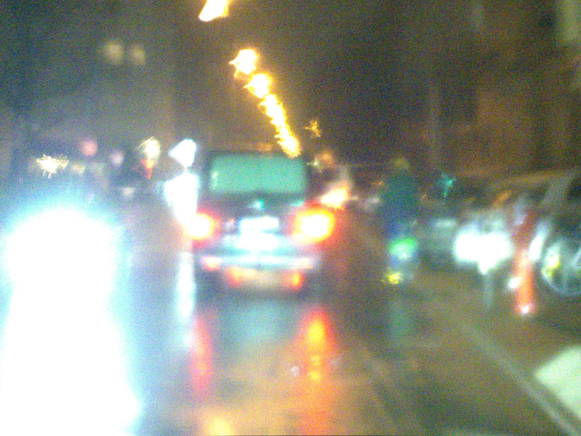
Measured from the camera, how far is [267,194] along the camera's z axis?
16.5 meters

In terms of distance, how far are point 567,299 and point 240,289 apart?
452 centimetres

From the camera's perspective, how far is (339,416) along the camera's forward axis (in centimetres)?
756

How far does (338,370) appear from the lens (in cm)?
907

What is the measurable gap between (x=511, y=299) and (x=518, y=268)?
1.53 ft

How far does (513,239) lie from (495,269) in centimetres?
38

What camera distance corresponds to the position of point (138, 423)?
7.36m

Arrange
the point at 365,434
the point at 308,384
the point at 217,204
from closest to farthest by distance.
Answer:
the point at 365,434, the point at 308,384, the point at 217,204

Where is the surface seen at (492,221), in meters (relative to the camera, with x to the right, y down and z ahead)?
(2.70, 0.05, 16.60)

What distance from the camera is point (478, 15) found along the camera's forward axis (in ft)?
201

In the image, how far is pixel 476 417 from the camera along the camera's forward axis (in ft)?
24.7

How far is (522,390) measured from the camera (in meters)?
8.47

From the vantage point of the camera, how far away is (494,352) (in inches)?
393

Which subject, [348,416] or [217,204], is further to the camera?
[217,204]

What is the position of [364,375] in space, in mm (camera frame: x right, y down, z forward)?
(524, 1112, 8827)

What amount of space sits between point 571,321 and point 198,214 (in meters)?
6.30

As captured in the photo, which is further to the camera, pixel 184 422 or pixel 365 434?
pixel 184 422

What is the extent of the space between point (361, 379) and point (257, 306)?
7.97 metres

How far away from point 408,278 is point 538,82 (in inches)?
1066

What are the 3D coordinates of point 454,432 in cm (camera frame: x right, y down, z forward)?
(96, 125, 728)

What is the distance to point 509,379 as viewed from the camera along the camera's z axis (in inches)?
349

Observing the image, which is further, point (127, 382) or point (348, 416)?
point (127, 382)

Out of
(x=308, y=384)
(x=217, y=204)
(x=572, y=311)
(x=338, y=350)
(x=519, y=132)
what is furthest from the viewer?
(x=519, y=132)
